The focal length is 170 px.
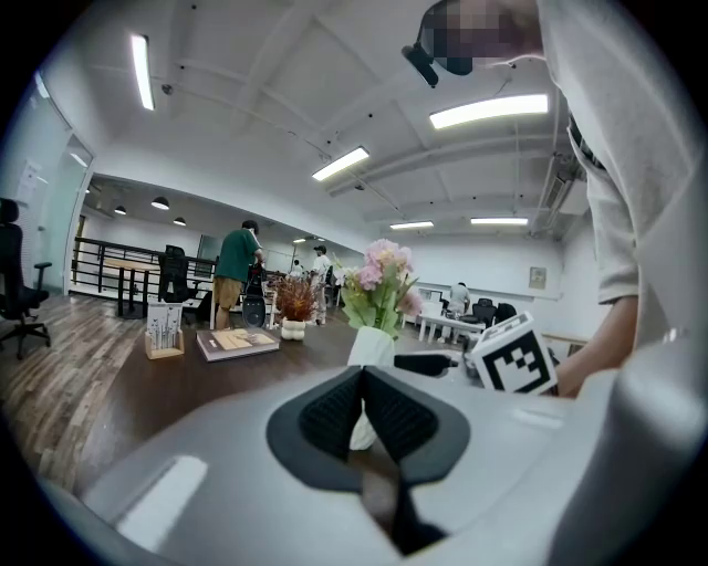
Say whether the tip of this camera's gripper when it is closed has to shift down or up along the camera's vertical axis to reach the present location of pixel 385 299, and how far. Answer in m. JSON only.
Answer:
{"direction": "up", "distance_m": 0.030}

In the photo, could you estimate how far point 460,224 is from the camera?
4.104m

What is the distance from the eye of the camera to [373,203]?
4493 millimetres

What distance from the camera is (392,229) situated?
5517mm

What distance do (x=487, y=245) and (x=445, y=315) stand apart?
3.101 m

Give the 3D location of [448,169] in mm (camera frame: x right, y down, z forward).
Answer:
(1755, -2194, 2617)

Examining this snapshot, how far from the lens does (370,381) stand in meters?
0.097

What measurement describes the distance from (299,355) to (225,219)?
5850 mm

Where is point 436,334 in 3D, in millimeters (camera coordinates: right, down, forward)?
(2103, 1368, 4107)

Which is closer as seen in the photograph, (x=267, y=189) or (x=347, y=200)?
(x=267, y=189)

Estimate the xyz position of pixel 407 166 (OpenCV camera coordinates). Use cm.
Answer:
(95.8, -223.6, 273.6)

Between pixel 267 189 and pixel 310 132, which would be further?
pixel 267 189

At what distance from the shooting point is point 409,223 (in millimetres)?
3982

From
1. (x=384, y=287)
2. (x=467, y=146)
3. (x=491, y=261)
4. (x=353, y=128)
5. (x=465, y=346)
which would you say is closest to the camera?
(x=465, y=346)

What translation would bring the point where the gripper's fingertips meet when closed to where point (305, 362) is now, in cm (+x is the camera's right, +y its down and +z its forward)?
(-17.1, 19.6, 37.6)

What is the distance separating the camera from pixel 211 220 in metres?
3.895

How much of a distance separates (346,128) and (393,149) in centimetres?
92.1

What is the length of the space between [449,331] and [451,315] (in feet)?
6.032

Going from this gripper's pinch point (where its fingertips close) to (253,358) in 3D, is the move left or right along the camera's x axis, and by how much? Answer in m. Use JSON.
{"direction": "left", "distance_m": 0.311}

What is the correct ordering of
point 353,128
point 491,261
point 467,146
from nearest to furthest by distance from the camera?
1. point 467,146
2. point 353,128
3. point 491,261

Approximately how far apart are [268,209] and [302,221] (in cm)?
86.3

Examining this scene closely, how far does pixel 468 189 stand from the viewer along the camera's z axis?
116.35 inches

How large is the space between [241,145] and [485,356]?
175.29 inches

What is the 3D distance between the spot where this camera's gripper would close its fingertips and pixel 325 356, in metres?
0.507

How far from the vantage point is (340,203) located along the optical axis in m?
4.533

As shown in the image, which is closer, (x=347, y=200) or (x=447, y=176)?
(x=447, y=176)

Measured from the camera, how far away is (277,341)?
51.9cm
